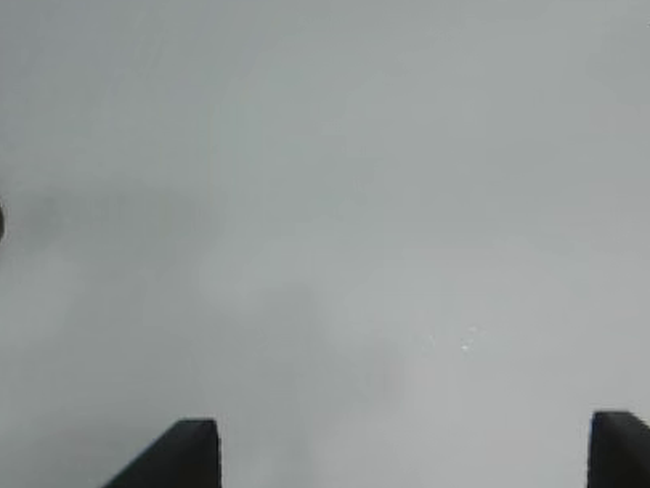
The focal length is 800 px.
Operator: What depth would a depth sensor at the camera report for point x=366, y=37? Measure in meters. Leave out the unit.
Robot: 0.493
Operator: Point x=463, y=265 and point x=459, y=174: distance? Measure in meters. Leave out the unit.
Robot: 0.059
Operator: I'd like the distance from the camera to point x=482, y=297. Measure in meters. Leave out the unit.
Robot: 0.385
Operator: Point x=347, y=419 further away than point x=459, y=174?
Robot: No.
Operator: How far from the camera would you say point x=472, y=44 is? Measure in meters. Leave out the unit.
Robot: 0.484
Operator: Would you say point x=381, y=431 sits under 0.15 m away from the camera?
Robot: No.
Operator: Tell me the distance between point x=347, y=419 and point x=472, y=44. Measure in meters. Leave out the unit.
Robot: 0.250
